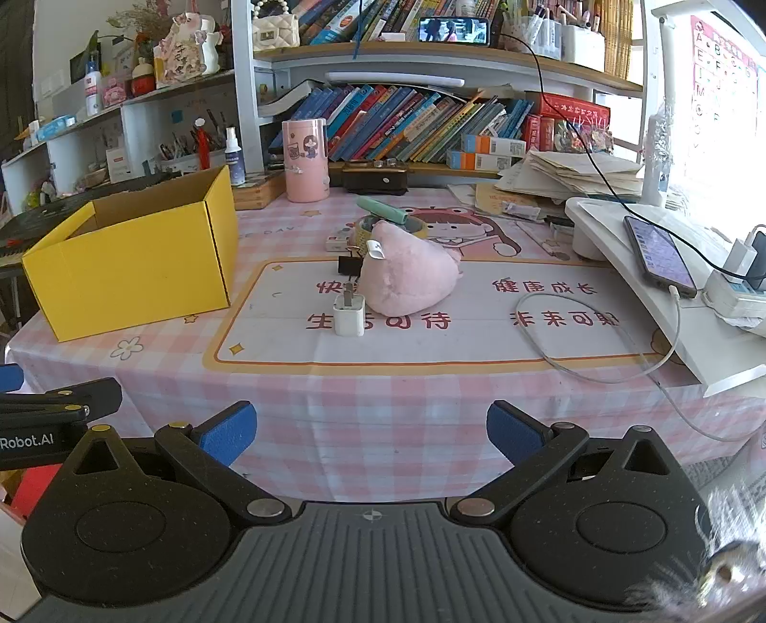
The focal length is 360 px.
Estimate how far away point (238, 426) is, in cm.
10.7
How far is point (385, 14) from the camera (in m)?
0.578
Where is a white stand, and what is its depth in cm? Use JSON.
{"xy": [670, 297], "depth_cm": 27.2}
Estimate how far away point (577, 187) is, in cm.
50.4
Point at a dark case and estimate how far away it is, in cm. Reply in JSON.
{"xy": [376, 181], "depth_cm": 66.2}
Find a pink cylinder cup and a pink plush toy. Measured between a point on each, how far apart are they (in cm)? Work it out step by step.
Pink cylinder cup: pixel (306, 160), depth ≈ 60.3 cm
Pink plush toy: pixel (407, 280), depth ≈ 30.0 cm
Offset across the image ≈ 29.5 cm
Depth offset = 60.3 - 30.0 = 30.3 cm
Total distance = √(offset across the image² + depth offset²) = √(29.5² + 30.3²) = 42.3 cm
